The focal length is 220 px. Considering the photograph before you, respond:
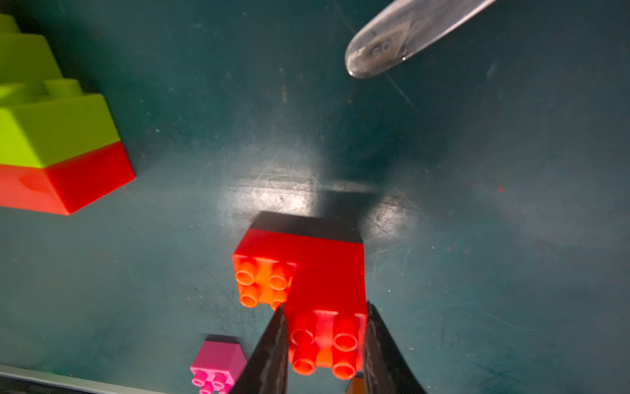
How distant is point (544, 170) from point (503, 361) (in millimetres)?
129

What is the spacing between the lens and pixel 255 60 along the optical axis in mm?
83

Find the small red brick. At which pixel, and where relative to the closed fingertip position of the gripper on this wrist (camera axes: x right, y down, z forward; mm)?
(324,327), offset (1, -3, -11)

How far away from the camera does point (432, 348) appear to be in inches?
5.82

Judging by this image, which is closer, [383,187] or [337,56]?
[337,56]

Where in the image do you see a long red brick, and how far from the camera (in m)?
(262,259), 0.100 m

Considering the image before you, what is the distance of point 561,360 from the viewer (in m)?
0.136

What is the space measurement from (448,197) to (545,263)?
60 mm

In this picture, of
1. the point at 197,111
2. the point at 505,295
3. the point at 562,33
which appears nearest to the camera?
the point at 562,33

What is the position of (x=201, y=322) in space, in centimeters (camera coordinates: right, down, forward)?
(-9.2, 9.4, 17.2)

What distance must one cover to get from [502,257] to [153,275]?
0.211 m

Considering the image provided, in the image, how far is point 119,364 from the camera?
22.9 cm

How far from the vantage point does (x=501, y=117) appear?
0.265 feet

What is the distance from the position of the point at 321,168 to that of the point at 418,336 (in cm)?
12.4

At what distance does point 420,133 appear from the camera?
87 mm

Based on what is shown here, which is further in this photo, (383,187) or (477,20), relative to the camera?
(383,187)

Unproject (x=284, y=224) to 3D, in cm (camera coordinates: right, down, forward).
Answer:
(-1.8, 1.5, 11.6)

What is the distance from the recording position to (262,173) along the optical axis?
0.104 metres

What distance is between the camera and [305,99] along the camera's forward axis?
87 millimetres
